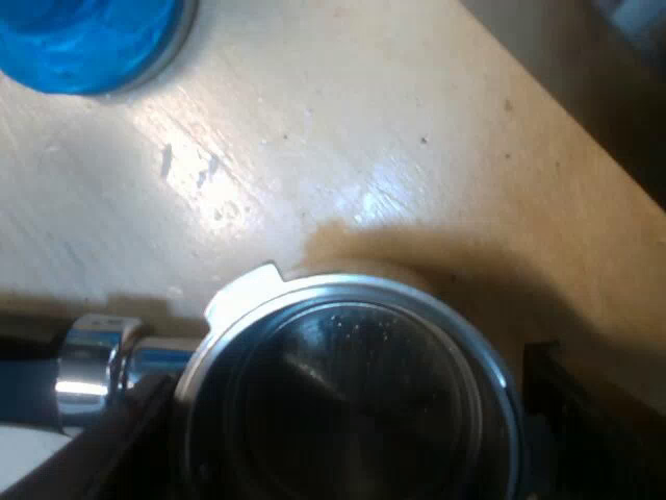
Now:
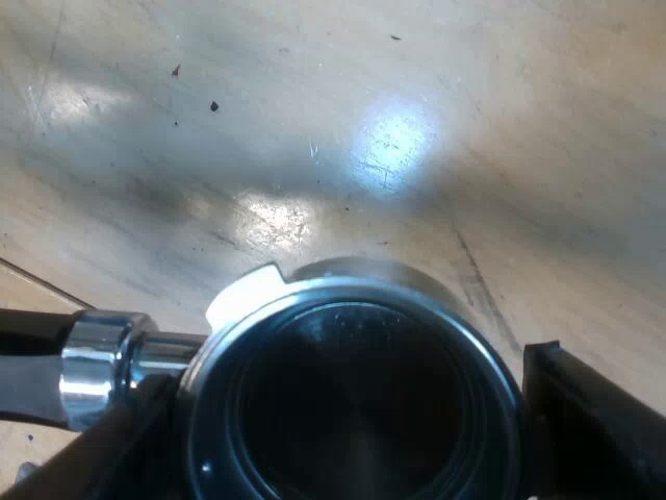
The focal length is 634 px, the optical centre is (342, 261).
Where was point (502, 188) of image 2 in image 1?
out of view
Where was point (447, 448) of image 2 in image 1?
moved
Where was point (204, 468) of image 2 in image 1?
on the gripper
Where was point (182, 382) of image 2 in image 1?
on the gripper
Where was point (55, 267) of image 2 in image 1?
out of view
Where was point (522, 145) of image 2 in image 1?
out of view
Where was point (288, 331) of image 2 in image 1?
moved
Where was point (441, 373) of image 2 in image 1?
moved
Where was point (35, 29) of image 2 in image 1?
out of view
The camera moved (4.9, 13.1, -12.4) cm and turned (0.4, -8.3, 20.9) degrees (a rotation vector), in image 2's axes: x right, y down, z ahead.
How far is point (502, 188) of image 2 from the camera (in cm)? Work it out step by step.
Match in image 1: out of view, so can't triangulate
Depth by eye ≈ 26.6 cm
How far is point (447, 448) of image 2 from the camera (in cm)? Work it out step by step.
Match in image 1: it moved, so can't triangulate
Depth by eye ≈ 12.6 cm
